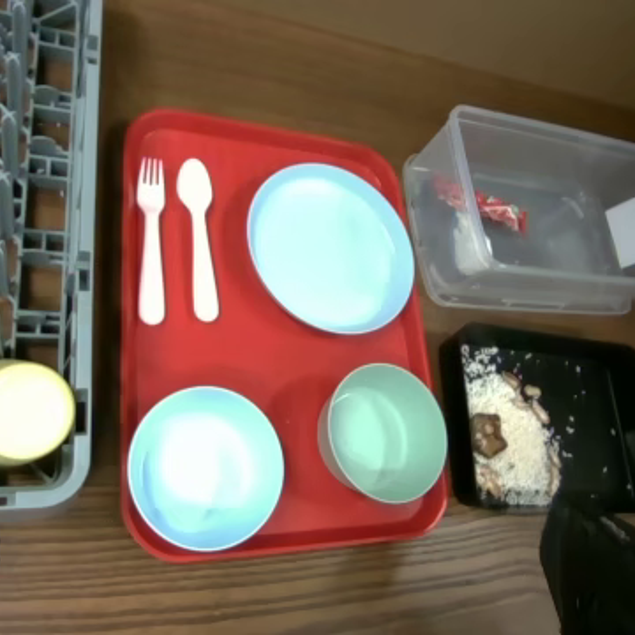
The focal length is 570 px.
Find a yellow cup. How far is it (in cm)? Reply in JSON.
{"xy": [11, 404], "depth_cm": 33.0}
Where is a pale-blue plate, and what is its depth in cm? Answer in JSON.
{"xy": [328, 239], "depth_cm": 58.3}
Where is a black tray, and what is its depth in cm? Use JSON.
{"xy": [588, 373], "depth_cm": 66.0}
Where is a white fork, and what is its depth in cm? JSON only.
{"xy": [152, 184], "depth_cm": 52.3}
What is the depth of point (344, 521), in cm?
49.5
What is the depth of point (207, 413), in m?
0.459
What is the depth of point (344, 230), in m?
0.592
